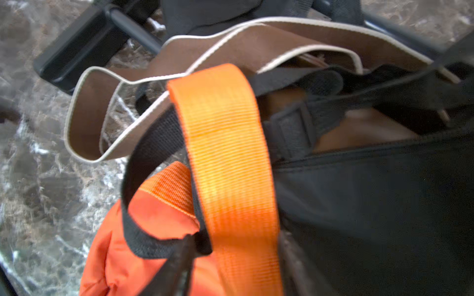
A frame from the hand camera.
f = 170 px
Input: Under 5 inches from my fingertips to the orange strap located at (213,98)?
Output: yes
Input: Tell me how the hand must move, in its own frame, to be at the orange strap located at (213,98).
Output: 0.4 inches to the left, 2.9 inches up and 0.6 inches forward
